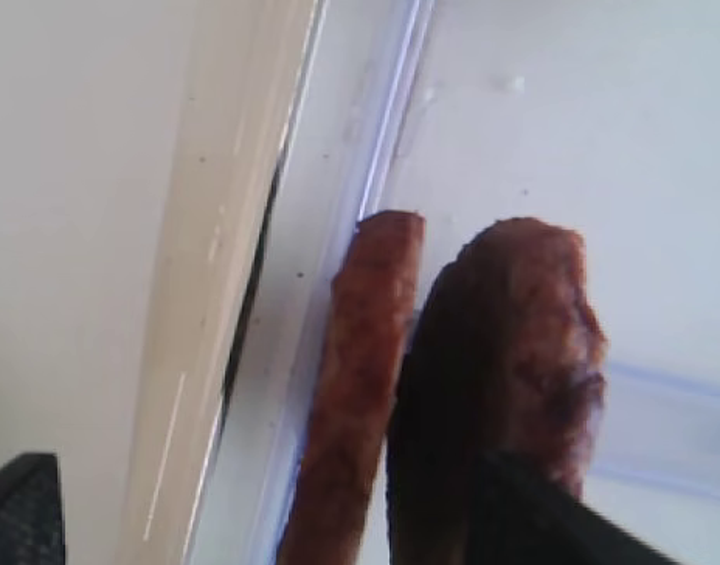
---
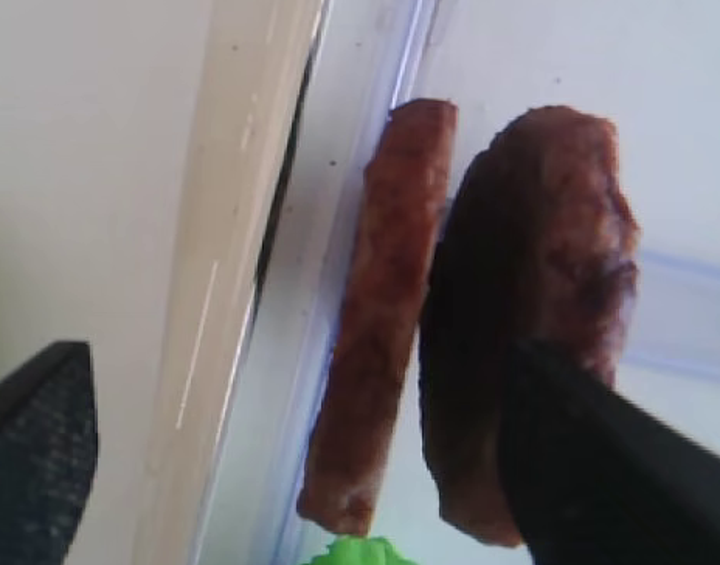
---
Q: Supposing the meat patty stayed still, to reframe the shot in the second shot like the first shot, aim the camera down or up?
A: up
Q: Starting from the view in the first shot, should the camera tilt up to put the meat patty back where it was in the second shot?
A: no
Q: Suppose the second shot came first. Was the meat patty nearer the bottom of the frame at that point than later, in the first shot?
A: no
